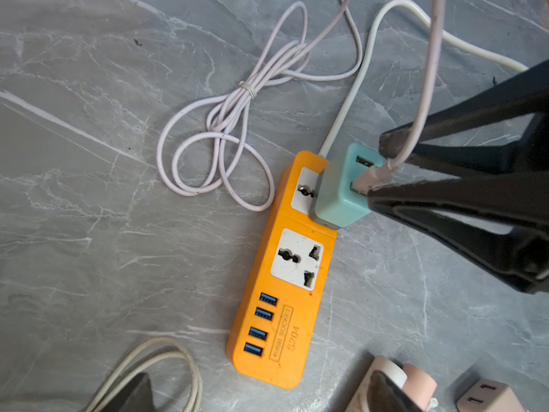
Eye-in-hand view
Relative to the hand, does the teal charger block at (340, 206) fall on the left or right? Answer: That's right.
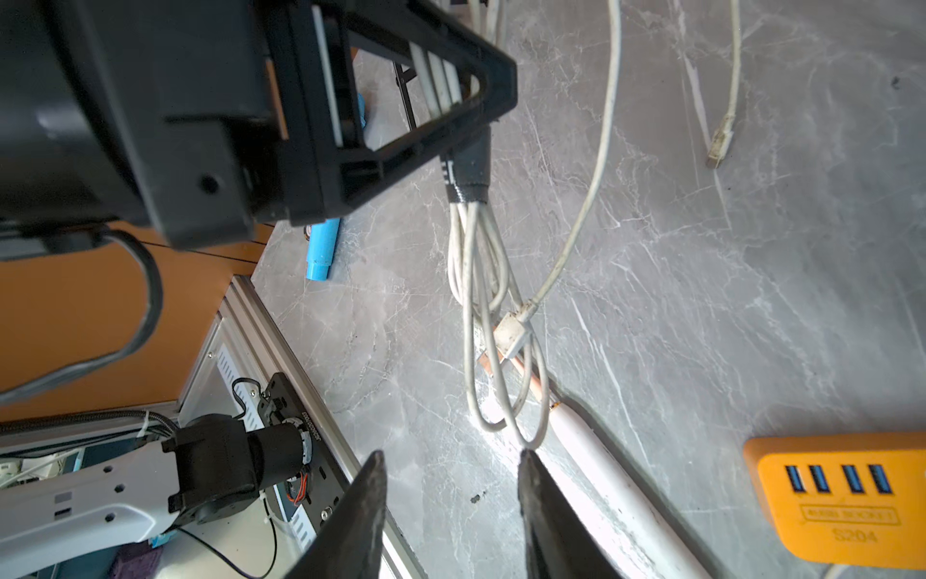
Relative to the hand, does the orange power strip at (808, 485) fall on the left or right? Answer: That's right.
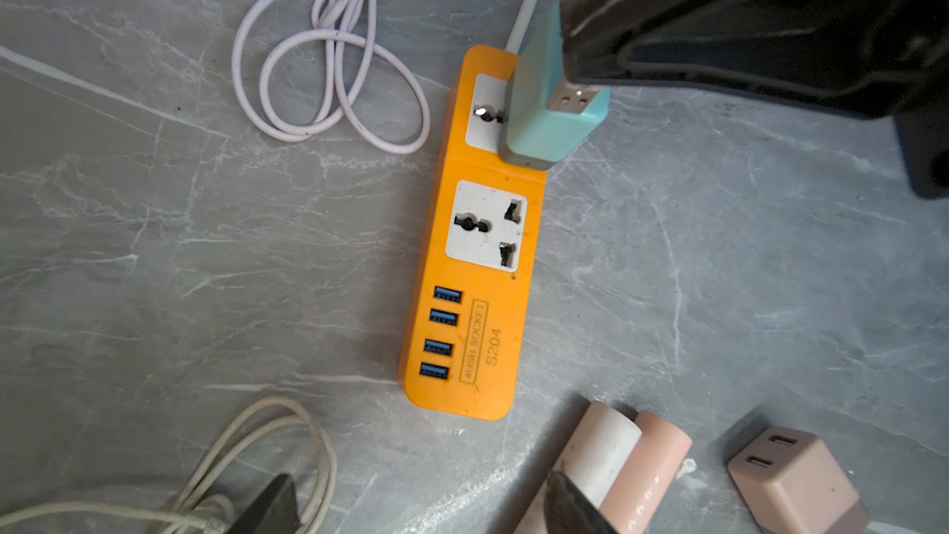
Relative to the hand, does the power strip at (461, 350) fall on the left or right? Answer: That's right.
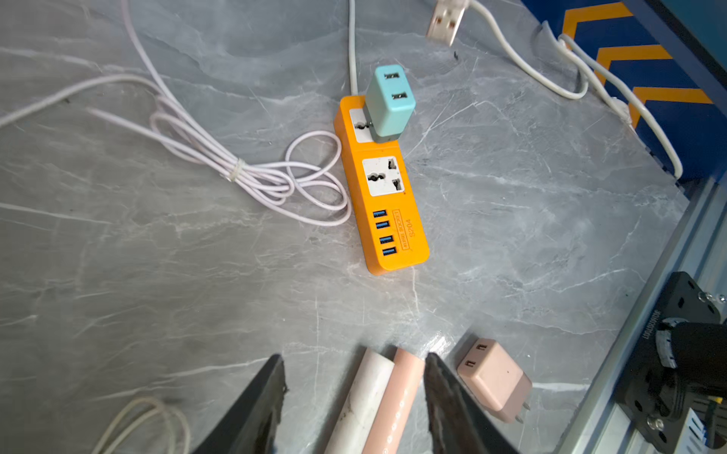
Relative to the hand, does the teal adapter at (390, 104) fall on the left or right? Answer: That's right.
